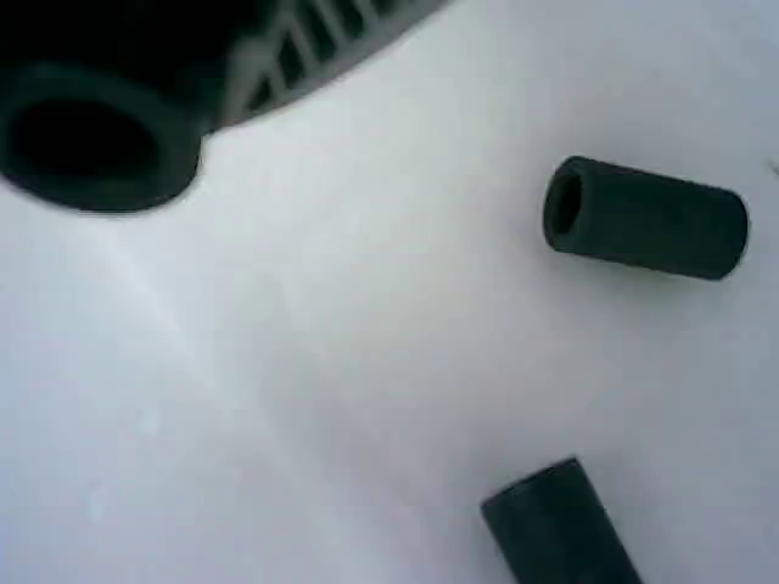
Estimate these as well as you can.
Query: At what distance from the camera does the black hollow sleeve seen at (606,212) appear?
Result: 4.1 inches
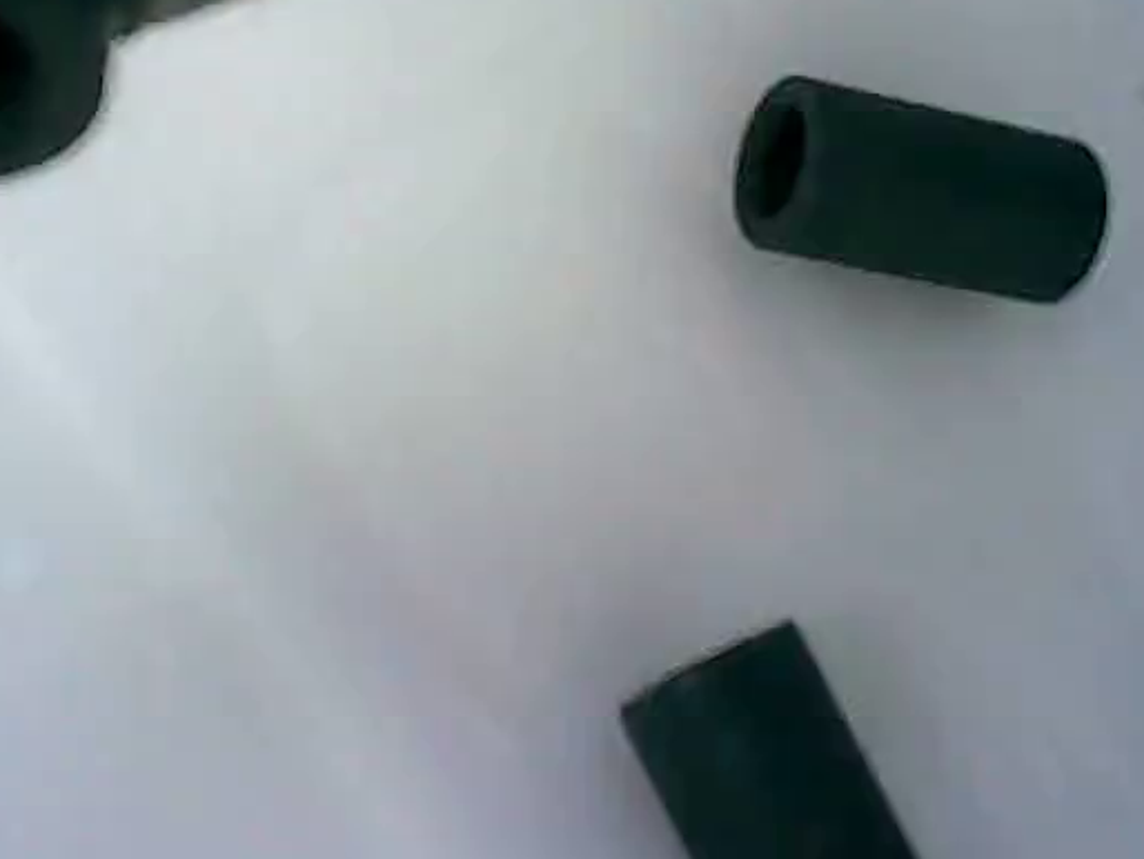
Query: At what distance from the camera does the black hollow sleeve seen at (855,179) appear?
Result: 4.2 inches
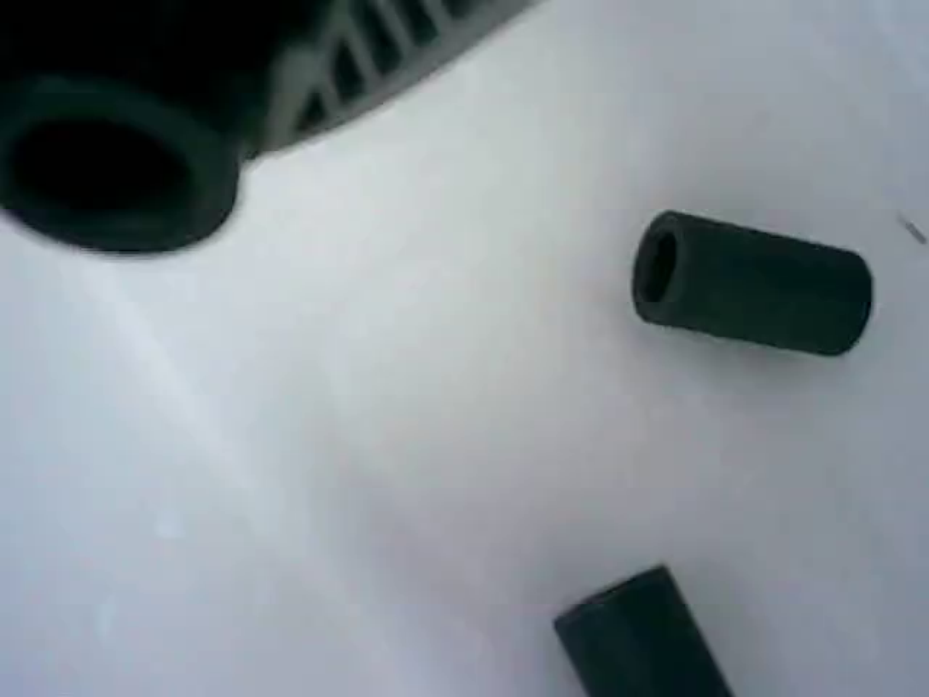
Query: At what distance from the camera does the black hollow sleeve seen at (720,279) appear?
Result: 4.2 inches
